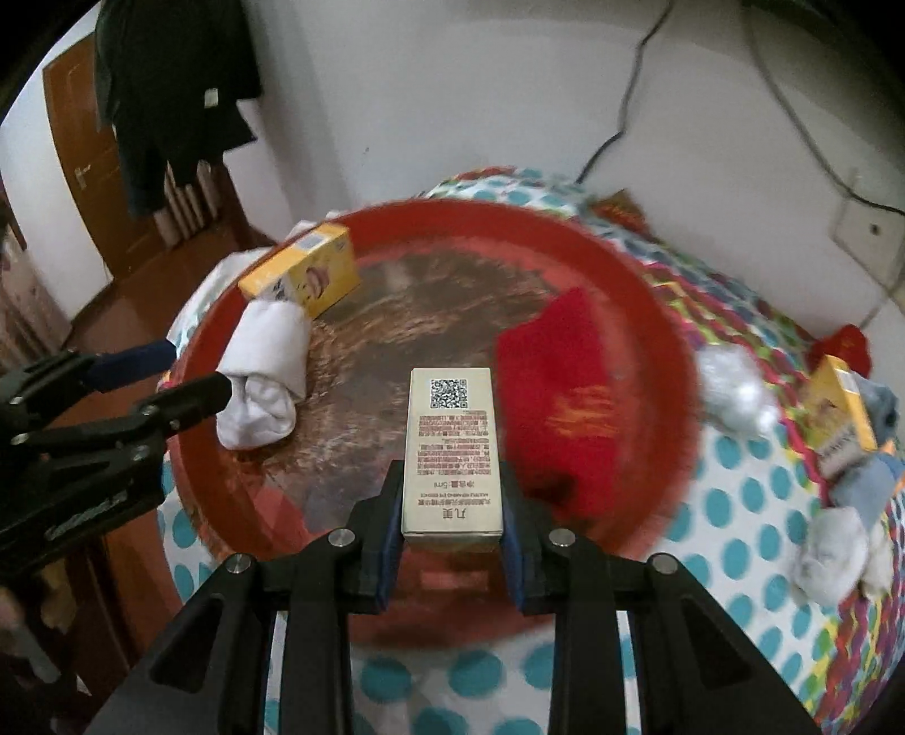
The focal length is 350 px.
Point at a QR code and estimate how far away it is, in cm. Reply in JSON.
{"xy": [447, 394], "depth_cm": 11.8}
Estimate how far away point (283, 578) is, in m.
0.067
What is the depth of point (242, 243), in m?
0.890
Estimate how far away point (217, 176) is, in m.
0.684
